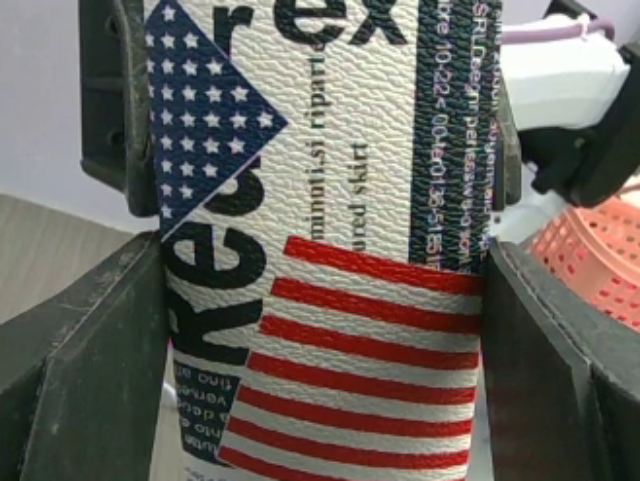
depth reading for the surface at 113,96: 198 millimetres
distance camera to the surface at 251,252: 124 millimetres
farthest of the surface at 333,437 and the surface at 230,108: The surface at 333,437
the surface at 333,437 distance from the surface at 401,322: 27 millimetres
range to the surface at 596,86: 469 millimetres
the surface at 401,322 depth (from camera): 126 millimetres
the surface at 308,355 distance from lens: 131 millimetres
the surface at 230,108 to the surface at 308,355 straight line: 44 millimetres
